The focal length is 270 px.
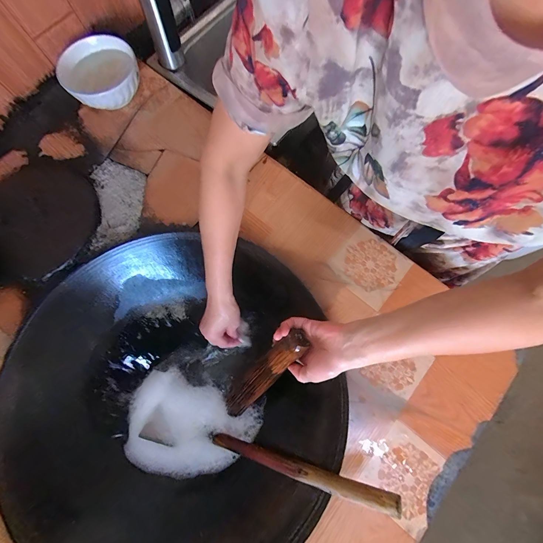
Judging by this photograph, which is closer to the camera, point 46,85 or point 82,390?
point 82,390

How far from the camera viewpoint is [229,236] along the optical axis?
0.43m

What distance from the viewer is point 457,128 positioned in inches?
7.82

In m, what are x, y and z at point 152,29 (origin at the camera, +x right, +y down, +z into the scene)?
(-0.240, -0.486, 0.548)

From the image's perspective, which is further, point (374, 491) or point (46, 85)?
point (46, 85)

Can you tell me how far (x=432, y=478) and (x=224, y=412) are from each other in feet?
1.20

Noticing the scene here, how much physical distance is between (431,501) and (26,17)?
1.07 m

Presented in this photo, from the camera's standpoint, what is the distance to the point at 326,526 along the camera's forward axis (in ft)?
1.33

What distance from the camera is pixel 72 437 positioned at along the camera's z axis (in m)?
0.49

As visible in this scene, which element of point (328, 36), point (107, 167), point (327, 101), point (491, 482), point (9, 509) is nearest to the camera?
point (328, 36)

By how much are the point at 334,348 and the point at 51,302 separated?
0.49 metres

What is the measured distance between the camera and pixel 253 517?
0.44m

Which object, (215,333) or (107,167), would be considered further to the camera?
(107,167)

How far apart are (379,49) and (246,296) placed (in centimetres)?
42.9

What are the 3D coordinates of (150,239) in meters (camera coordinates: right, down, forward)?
(-0.229, -0.060, 0.516)

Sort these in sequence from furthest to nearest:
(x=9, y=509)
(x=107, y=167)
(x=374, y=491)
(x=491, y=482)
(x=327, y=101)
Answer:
(x=491, y=482) → (x=107, y=167) → (x=9, y=509) → (x=374, y=491) → (x=327, y=101)

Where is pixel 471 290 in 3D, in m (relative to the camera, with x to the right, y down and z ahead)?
(0.231, 0.022, 0.314)

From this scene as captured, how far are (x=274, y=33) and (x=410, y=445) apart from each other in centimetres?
55.3

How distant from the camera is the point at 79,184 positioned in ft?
1.83

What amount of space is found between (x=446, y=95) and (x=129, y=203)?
1.709 ft

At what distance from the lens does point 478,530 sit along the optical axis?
3.328ft

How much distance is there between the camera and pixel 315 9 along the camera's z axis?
0.610 feet

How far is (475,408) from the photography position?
447 mm
